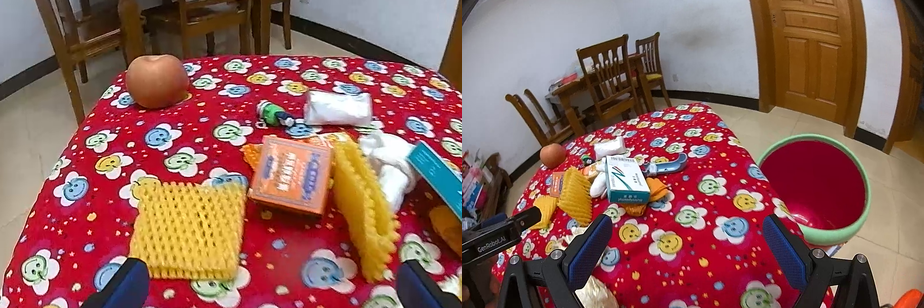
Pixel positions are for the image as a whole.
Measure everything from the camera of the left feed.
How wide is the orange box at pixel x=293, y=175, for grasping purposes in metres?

about 0.048 m

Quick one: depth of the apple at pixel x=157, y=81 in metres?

about 0.298 m

